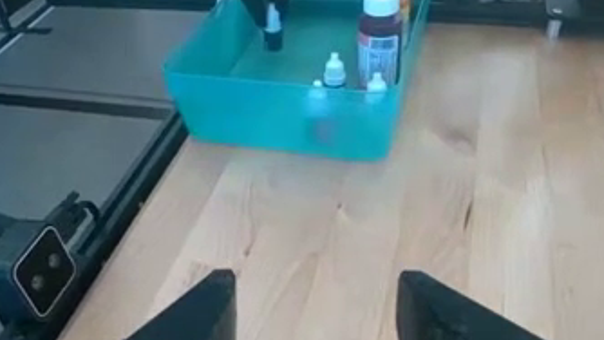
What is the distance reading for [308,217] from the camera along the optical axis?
414 millimetres

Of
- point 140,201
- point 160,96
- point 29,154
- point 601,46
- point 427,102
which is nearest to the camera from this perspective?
point 140,201

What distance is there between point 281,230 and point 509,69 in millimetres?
285

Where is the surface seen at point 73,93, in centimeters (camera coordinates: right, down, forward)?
(-86.4, -28.8, 216.8)

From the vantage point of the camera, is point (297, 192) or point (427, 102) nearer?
point (297, 192)

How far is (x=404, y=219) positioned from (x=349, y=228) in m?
0.038

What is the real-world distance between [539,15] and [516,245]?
31.4 centimetres

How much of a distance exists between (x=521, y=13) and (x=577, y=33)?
0.185 feet

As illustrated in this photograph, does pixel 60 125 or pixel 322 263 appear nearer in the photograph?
pixel 322 263

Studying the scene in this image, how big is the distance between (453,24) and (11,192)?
1513mm

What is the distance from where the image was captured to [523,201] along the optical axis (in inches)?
16.33

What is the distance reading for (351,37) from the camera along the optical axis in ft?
1.997

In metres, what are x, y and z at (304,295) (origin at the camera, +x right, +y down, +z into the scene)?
(0.001, 0.078, 0.359)

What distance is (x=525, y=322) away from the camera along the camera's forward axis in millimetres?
337

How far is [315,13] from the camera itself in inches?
25.44

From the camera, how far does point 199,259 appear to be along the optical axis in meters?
0.387

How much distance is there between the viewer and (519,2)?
60.4cm

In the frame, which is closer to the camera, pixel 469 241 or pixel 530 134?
pixel 469 241

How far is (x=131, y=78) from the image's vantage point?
2220 mm

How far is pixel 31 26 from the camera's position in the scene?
8.828 feet

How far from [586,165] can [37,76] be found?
2.260m

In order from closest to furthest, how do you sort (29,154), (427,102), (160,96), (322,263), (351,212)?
(322,263) → (351,212) → (427,102) → (29,154) → (160,96)

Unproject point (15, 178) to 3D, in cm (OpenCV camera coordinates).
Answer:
(-89.4, 2.6, 176.6)
